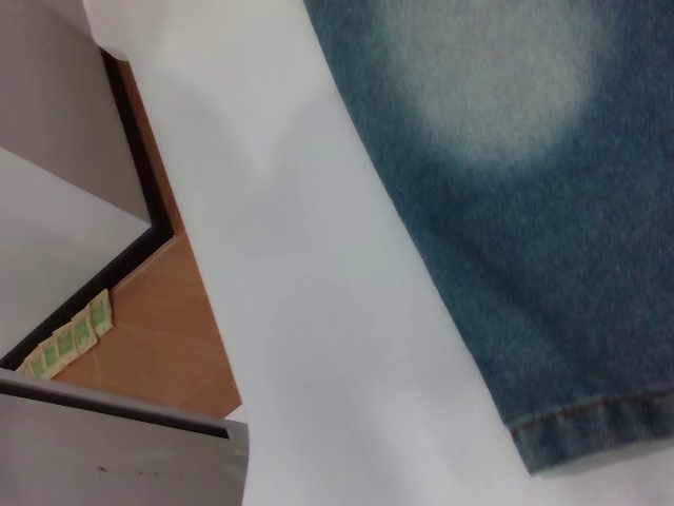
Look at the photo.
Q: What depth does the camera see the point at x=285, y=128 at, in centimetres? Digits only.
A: 35.3
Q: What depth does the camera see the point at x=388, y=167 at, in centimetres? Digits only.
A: 30.3
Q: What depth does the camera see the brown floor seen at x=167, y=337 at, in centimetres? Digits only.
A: 151.4
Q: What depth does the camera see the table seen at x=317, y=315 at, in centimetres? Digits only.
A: 29.6
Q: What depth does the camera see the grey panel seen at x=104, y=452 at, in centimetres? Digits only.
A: 55.2
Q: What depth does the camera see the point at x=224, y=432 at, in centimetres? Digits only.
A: 74.9
